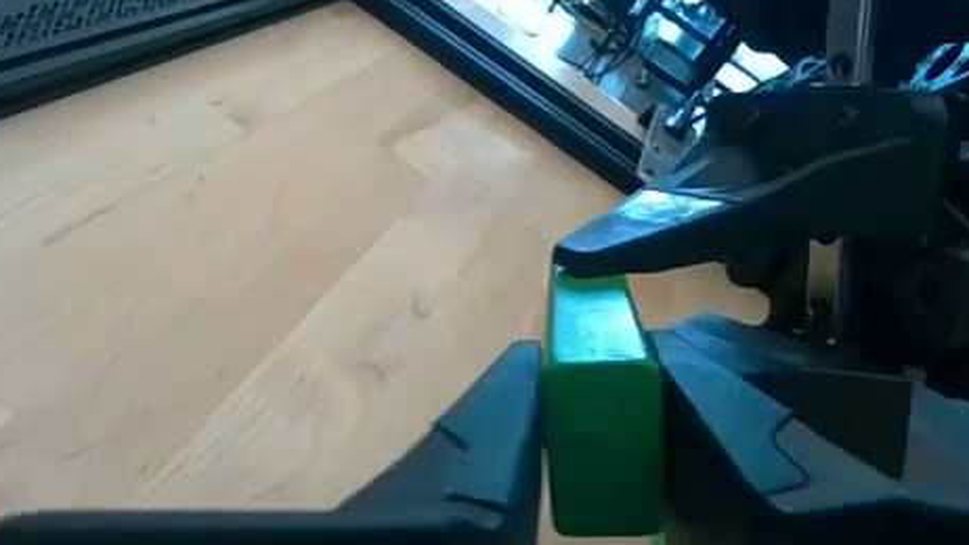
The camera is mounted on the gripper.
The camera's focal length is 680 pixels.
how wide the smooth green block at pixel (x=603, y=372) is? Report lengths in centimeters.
1.5 centimeters wide.

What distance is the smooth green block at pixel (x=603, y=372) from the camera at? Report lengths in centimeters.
The smooth green block at pixel (x=603, y=372) sits about 8.6 centimeters away.

